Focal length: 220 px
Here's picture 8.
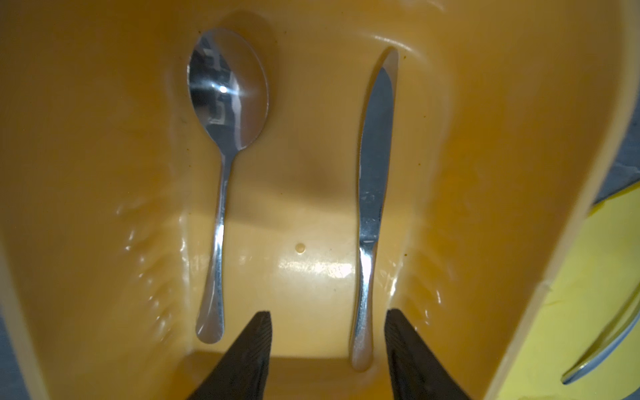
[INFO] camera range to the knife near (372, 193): 12.8 centimetres
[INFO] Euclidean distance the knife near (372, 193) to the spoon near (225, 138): 8.1 centimetres
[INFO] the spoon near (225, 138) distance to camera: 10.9 centimetres
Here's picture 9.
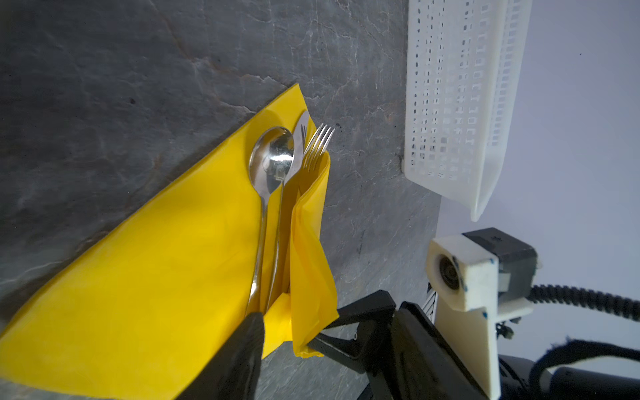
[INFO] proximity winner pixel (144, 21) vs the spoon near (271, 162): pixel (144, 21)
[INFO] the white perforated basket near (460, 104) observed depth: 24.5 centimetres
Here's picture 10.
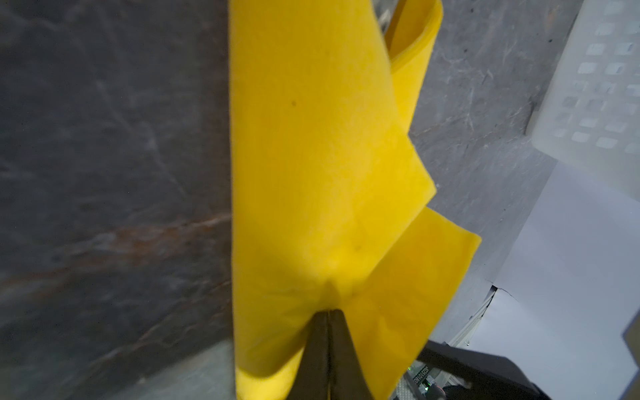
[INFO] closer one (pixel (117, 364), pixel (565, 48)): pixel (117, 364)
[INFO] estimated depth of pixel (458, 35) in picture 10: 9.7 centimetres
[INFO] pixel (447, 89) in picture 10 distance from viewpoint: 10.7 centimetres
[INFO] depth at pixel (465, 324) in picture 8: 10.1 centimetres
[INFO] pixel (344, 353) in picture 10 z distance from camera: 6.9 centimetres
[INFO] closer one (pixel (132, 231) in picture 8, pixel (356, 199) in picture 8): pixel (132, 231) in picture 8
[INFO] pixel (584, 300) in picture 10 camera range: 41.5 centimetres
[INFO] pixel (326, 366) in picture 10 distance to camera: 6.5 centimetres
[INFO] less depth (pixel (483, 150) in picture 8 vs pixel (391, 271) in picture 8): pixel (483, 150) in picture 8
